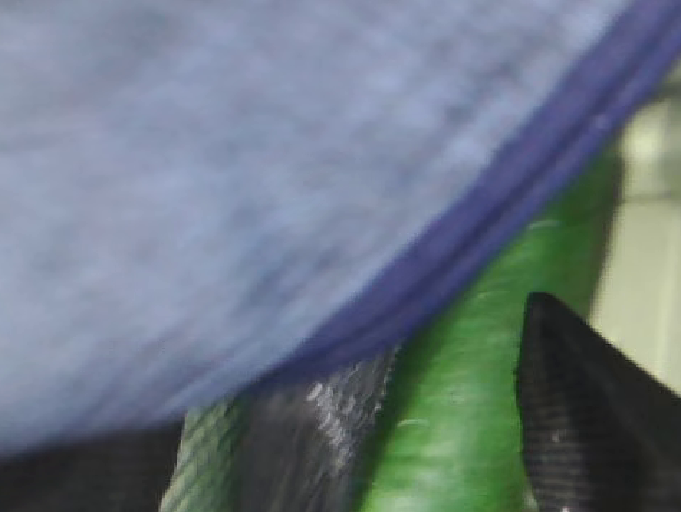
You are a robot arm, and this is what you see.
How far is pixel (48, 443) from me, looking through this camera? About 7.9 centimeters.
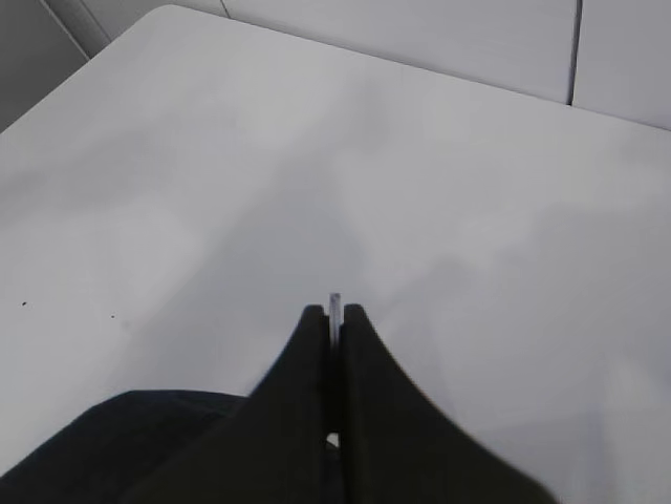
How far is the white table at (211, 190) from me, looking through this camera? About 43.3 centimeters.
